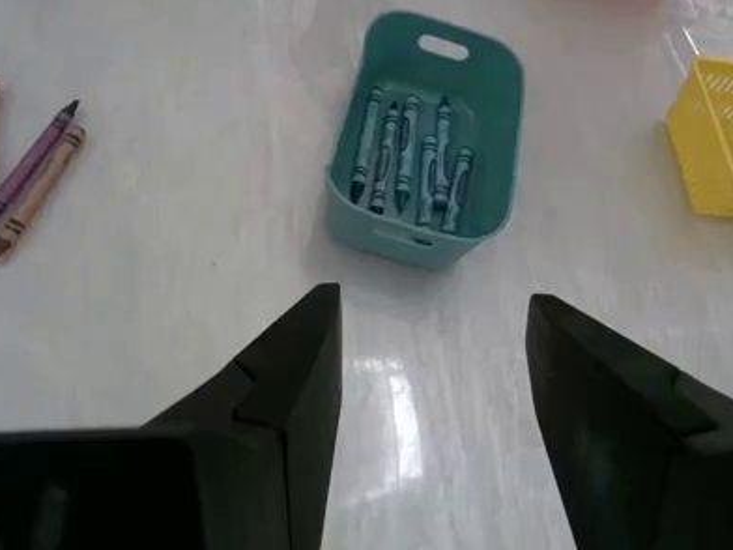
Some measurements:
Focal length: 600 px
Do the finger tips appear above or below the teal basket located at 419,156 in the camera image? below
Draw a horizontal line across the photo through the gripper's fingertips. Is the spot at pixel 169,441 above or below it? below
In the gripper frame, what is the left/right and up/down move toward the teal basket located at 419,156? right 0.5 inches / down 1.9 inches
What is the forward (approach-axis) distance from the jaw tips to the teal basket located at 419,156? 11.7 inches
